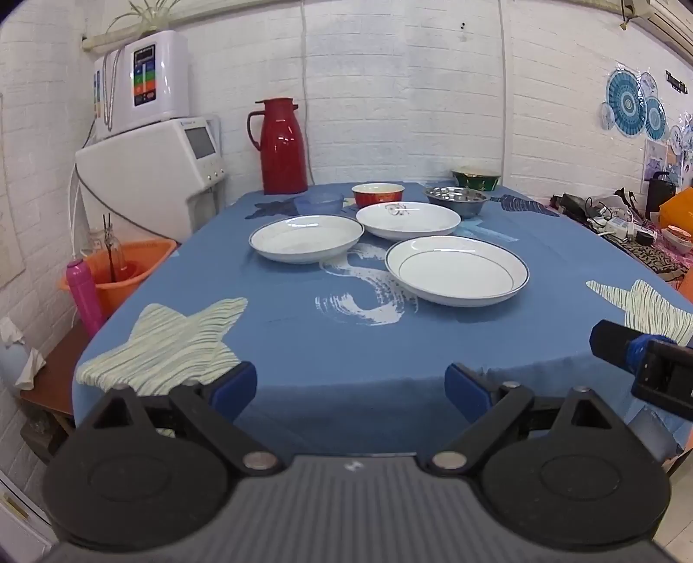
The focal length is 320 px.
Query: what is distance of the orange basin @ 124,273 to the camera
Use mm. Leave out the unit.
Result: 693
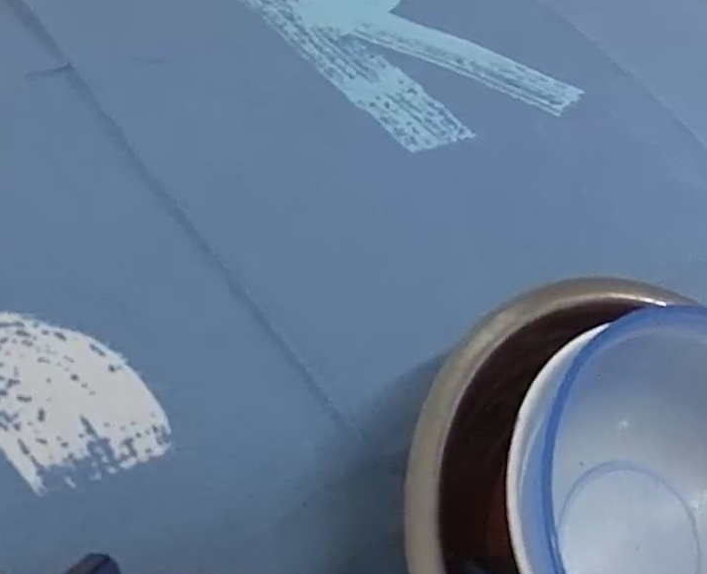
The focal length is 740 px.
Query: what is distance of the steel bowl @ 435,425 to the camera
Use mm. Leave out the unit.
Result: 154
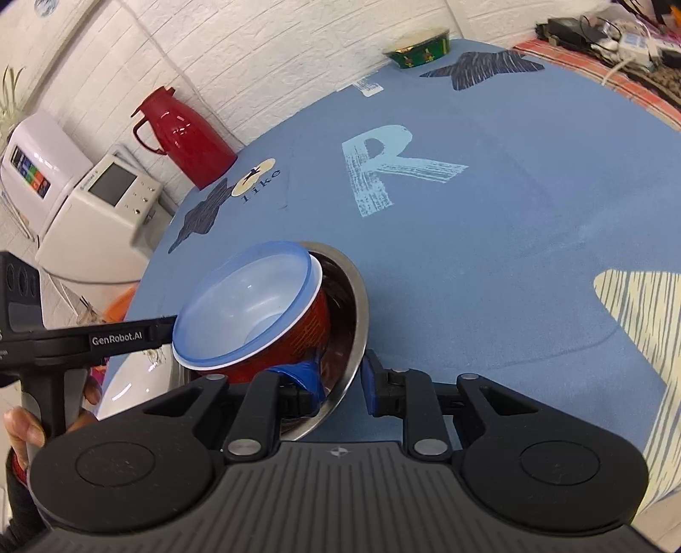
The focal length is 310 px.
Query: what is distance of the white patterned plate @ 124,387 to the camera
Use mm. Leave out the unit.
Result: 302
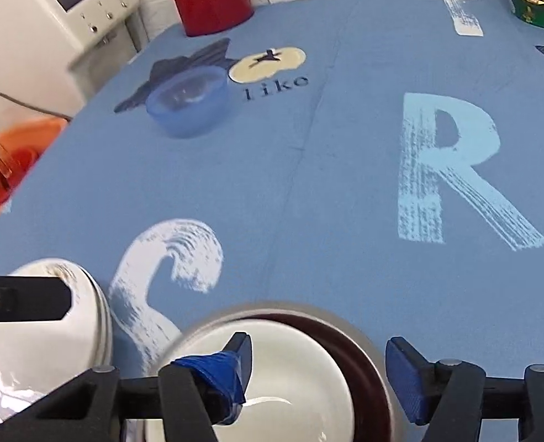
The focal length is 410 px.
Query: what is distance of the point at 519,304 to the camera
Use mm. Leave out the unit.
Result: 233
